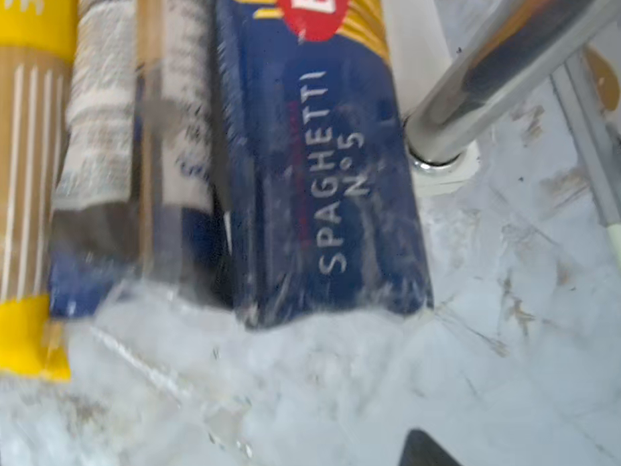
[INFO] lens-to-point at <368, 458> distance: 248 millimetres
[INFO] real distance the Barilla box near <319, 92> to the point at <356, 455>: 173 millimetres
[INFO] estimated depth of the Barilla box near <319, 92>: 166 millimetres
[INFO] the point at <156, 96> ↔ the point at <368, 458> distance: 195 millimetres
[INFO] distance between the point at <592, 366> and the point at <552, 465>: 52 millimetres
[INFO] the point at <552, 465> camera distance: 265 millimetres
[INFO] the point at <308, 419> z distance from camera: 247 millimetres
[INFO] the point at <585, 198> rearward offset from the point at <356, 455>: 55 millimetres
